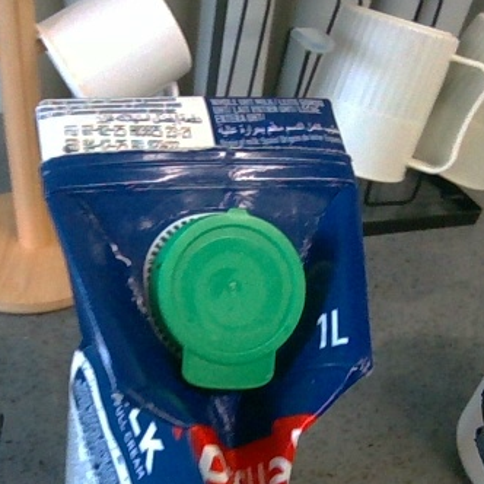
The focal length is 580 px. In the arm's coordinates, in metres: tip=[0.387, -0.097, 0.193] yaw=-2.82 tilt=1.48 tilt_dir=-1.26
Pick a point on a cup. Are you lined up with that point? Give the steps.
Cup: pixel (115, 43)
Where the gripper would land if lowered straight down: (220, 419)
Gap right in the image ≈ -0.041 m
Gap up in the image ≈ 0.248 m
Image right, in the arm's axes = (cos(yaw), sin(yaw)) = (cos(-2.82), sin(-2.82)) = (-0.949, -0.316)
Image up, in the arm's axes = (-sin(yaw), cos(yaw)) = (0.316, -0.949)
Move = gap right · image right + gap up · image up = -0.041 · (-0.949, -0.316) + 0.248 · (0.316, -0.949) = (0.117, -0.222) m
Goal = tip + move = (0.387, -0.097) + (0.117, -0.222) = (0.504, -0.319) m
Distance to move = √(0.117² + (-0.222)²) = 0.251 m
Lined up (within 0.02 m)? 0.251 ≥ 0.02, so no
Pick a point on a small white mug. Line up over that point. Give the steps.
Small white mug: pixel (385, 67)
Where the gripper would land if lowered straight down: (220, 419)
Gap right in the image ≈ 0.119 m
Gap up in the image ≈ 0.283 m
Image right, in the arm's axes = (cos(yaw), sin(yaw)) = (cos(-2.82), sin(-2.82)) = (-0.949, -0.316)
Image up, in the arm's axes = (-sin(yaw), cos(yaw)) = (0.316, -0.949)
Move = gap right · image right + gap up · image up = 0.119 · (-0.949, -0.316) + 0.283 · (0.316, -0.949) = (-0.024, -0.306) m
Goal = tip + move = (0.387, -0.097) + (-0.024, -0.306) = (0.363, -0.403) m
Distance to move = √((-0.024)² + (-0.306)²) = 0.307 m
Lined up already (within 0.02 m)? 0.307 ≥ 0.02, so no
